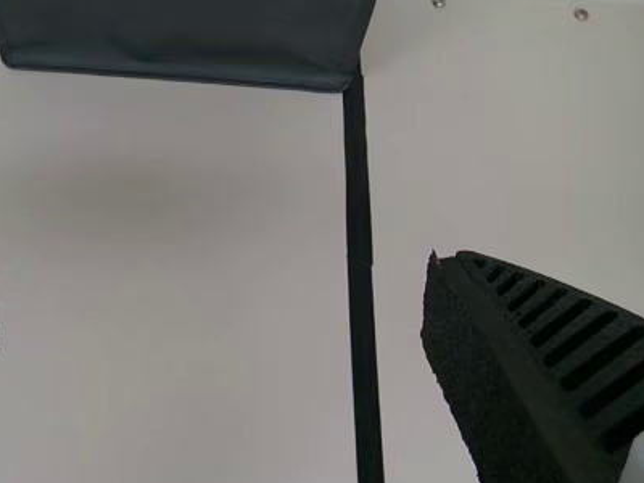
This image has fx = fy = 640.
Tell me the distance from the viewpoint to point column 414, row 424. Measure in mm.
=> 440 millimetres
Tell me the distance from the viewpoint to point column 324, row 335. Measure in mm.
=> 454 millimetres
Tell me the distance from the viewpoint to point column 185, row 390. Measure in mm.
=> 421 millimetres
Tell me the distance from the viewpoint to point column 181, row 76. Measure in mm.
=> 518 millimetres
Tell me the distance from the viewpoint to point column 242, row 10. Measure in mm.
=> 467 millimetres
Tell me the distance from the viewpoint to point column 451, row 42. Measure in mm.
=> 589 millimetres
